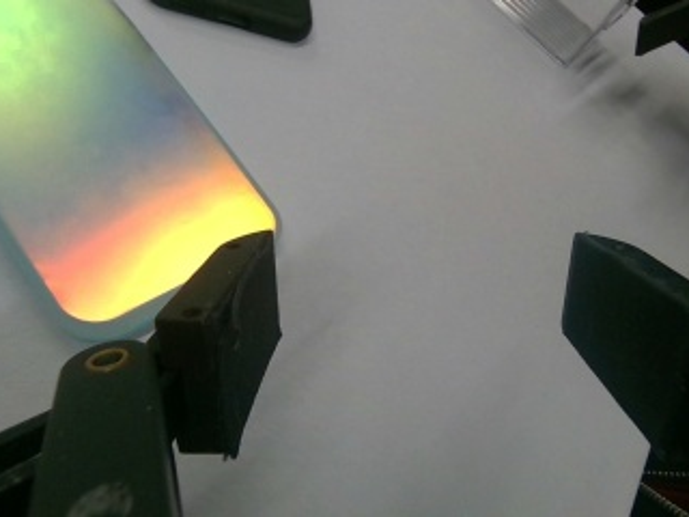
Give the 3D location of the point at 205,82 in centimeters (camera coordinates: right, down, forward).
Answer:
(-5.8, -7.4, 20.0)

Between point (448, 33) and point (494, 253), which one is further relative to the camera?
point (448, 33)

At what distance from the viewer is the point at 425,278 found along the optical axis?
19.1 cm

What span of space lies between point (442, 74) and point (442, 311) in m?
0.15

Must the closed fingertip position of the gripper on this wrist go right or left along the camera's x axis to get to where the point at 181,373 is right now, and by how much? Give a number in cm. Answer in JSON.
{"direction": "left", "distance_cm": 4.2}

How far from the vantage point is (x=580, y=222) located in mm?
250

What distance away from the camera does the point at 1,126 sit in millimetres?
157

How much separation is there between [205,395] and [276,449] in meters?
0.07

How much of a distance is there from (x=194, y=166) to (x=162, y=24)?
7.8cm

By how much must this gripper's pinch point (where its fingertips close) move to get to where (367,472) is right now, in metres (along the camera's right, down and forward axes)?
(-0.010, 0.065, 0.034)

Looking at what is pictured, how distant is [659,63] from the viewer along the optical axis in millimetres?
405

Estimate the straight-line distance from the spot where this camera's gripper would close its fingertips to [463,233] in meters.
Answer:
0.11

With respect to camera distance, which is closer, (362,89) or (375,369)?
(375,369)

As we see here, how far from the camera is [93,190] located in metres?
0.16

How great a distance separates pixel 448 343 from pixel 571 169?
16.1 cm

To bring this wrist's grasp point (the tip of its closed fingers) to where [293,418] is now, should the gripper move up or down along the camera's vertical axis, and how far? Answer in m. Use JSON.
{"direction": "down", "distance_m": 0.047}

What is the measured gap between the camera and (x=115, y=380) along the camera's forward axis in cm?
6.6

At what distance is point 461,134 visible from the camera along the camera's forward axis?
24.9 cm

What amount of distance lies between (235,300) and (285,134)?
0.14 m

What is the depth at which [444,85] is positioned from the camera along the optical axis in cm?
26.5

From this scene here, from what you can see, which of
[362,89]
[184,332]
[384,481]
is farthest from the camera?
[362,89]

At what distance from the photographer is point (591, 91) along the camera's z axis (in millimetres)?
332

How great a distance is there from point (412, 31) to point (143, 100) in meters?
0.17

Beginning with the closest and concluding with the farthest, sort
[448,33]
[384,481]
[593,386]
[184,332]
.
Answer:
[184,332], [384,481], [593,386], [448,33]

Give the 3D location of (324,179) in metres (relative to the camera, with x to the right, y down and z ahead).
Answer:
(-0.008, -0.033, 0.198)

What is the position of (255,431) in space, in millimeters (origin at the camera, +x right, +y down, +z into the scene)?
(-26, 51, 140)

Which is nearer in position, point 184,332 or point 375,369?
point 184,332
